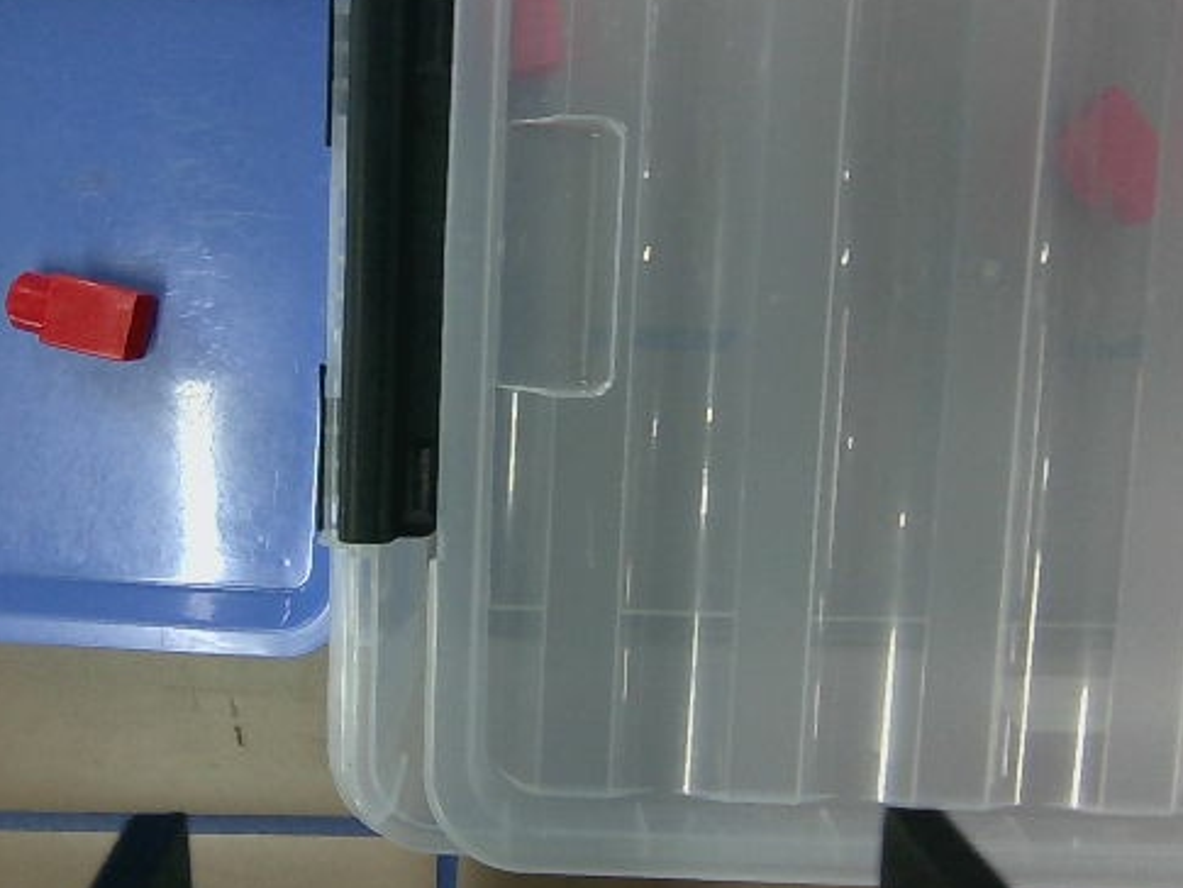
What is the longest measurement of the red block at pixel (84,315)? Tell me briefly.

My estimate is 6.1cm.

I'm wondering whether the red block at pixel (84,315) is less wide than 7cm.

Yes.

